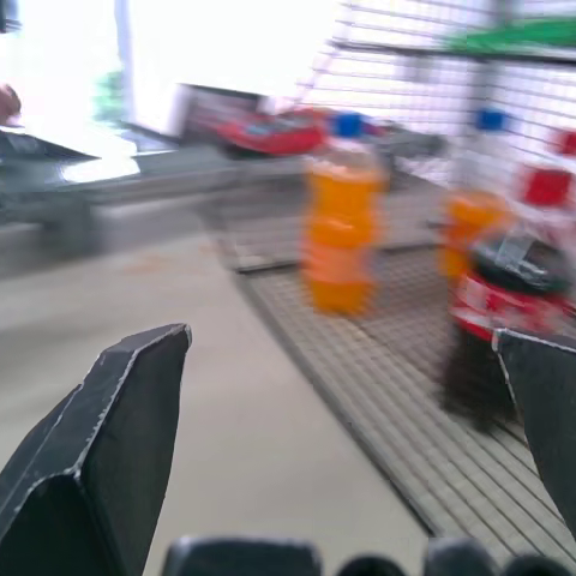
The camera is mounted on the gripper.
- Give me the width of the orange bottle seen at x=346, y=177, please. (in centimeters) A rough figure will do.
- 5 centimeters
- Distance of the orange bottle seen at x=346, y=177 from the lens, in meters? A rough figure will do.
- 0.35 meters
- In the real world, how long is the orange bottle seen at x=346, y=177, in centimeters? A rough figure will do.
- 16 centimeters
